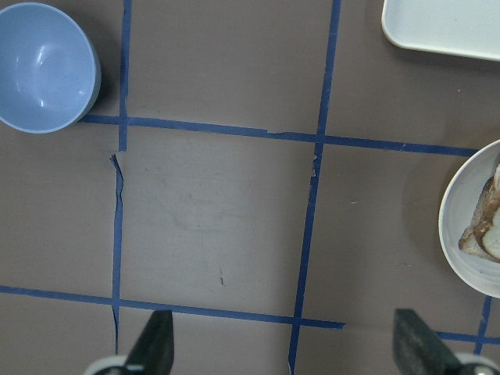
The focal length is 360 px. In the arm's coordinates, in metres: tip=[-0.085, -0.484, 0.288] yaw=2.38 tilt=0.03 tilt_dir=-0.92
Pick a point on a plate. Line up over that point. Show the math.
Plate: pixel (457, 226)
Going straight down, the gripper lands at: (269, 209)
Error right in the image ≈ 0.229 m
Error up in the image ≈ -0.025 m
Image right, in the arm's axes = (cos(yaw), sin(yaw)) = (cos(2.38), sin(2.38)) = (-0.724, 0.690)
Image up, in the arm's axes = (-sin(yaw), cos(yaw)) = (-0.690, -0.724)
Move = error right × image right + error up × image up = 0.229 × (-0.724, 0.690) + (-0.025) × (-0.690, -0.724) = (-0.149, 0.176) m
Target = tip + move = (-0.085, -0.484) + (-0.149, 0.176) = (-0.234, -0.308) m
Length of the move = √((-0.149)² + 0.176²) = 0.231 m
Already lined up (within 0.02 m)? 0.231 ≥ 0.02, so no
